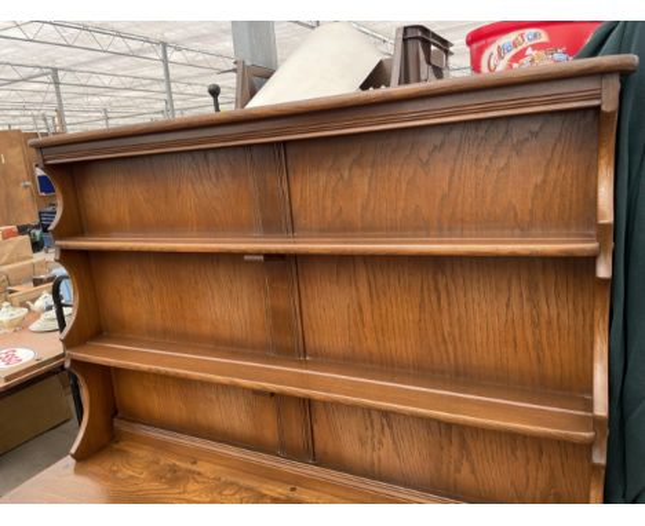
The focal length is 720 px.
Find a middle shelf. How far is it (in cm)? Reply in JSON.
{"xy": [342, 244], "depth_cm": 148.3}
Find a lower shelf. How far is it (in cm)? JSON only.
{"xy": [357, 386], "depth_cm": 156.0}
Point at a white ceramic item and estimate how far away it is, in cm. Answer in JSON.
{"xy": [48, 321], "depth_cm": 285.1}
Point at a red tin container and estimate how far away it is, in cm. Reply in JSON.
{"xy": [525, 43], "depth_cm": 141.4}
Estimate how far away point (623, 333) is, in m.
1.36
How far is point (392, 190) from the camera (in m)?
1.53
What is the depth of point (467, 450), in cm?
158.3
